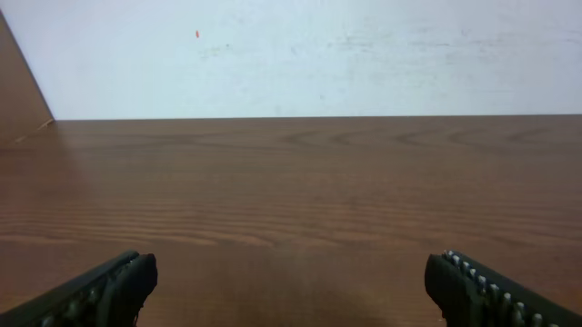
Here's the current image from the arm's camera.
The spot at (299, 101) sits 60 cm from the camera.
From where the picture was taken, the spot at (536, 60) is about 55 cm away.
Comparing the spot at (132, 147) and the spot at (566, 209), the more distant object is the spot at (132, 147).
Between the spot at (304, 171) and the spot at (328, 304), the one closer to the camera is the spot at (328, 304).
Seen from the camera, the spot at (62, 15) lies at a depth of 53 cm.
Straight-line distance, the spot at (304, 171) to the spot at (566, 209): 33 cm.
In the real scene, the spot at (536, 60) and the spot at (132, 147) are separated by 76 cm, point to point.
